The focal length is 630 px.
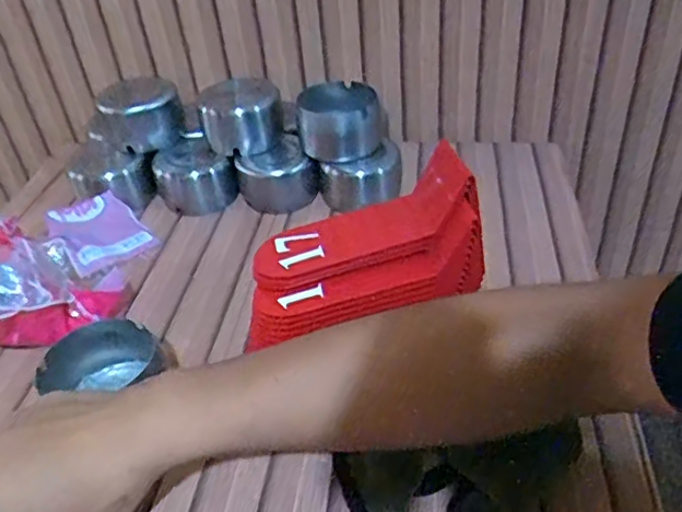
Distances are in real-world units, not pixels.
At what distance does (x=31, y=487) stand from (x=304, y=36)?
51.3 centimetres

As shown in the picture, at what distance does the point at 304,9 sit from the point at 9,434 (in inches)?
19.62

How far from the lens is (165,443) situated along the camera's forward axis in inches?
13.19

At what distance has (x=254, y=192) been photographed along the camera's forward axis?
2.096 ft

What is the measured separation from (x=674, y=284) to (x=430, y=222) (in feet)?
0.58

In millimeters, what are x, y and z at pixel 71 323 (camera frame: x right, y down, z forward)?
(-213, 53, 511)

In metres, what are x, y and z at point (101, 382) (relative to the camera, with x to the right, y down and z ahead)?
(-0.180, 0.095, 0.484)

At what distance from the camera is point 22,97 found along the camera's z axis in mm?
780

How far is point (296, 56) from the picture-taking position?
0.69 metres

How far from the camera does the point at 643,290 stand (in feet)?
1.04

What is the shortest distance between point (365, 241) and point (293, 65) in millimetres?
329

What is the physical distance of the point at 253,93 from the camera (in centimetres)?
63.0

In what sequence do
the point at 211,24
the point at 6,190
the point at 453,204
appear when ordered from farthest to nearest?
the point at 6,190
the point at 211,24
the point at 453,204

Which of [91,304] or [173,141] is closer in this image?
[91,304]

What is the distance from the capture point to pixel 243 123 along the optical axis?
0.63 meters

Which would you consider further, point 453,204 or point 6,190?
point 6,190

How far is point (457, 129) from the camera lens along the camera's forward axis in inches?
28.45

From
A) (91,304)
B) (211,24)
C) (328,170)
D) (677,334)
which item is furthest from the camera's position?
(211,24)

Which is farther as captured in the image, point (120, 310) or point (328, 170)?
point (328, 170)

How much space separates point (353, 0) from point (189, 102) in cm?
22.4

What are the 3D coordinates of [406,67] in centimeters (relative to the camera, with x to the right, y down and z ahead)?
(7.2, -20.9, 69.6)

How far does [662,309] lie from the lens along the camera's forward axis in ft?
0.97

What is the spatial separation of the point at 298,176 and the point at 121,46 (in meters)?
0.27
